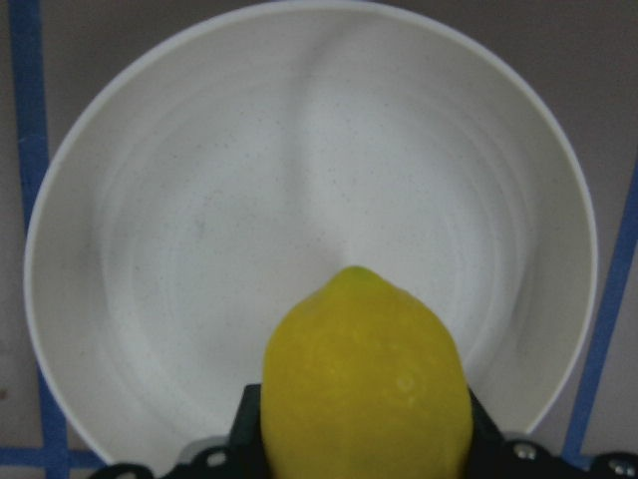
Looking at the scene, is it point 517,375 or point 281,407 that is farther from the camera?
point 517,375

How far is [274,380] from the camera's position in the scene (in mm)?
120

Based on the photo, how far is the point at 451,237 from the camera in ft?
0.598

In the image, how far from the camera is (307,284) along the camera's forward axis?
183mm

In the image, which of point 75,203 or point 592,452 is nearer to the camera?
point 75,203

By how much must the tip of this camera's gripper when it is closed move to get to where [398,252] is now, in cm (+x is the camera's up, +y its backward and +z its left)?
(5.2, -2.2, -1.9)

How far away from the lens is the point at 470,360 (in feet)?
0.649

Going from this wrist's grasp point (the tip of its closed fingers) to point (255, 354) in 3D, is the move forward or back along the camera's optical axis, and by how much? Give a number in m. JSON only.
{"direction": "forward", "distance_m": 0.028}

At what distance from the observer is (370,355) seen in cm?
11.1

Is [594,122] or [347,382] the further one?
[594,122]

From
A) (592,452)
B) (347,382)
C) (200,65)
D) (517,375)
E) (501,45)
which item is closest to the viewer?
(347,382)

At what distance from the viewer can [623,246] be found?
19.4 cm

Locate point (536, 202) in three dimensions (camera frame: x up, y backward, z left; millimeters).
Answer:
(14, -172, -80)

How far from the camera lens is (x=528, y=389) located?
18.6cm

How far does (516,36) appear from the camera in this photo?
0.167 metres

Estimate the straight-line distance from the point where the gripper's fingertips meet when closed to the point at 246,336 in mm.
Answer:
52

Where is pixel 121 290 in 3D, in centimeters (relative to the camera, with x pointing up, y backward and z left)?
(-1.9, -17.2, 7.4)

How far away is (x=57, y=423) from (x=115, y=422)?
0.040 m

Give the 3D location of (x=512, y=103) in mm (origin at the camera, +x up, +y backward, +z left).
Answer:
(45, -154, -64)

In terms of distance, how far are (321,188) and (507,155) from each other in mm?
68

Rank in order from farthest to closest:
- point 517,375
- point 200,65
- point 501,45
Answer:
point 517,375 > point 501,45 > point 200,65

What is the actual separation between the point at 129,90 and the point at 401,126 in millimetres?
91

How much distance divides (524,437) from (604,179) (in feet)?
0.349

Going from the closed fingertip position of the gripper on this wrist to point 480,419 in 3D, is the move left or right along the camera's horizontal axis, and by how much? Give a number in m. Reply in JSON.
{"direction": "right", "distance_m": 0.032}

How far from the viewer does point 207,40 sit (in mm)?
135

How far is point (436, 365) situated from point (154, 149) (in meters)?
0.113

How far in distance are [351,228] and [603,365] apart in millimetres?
136
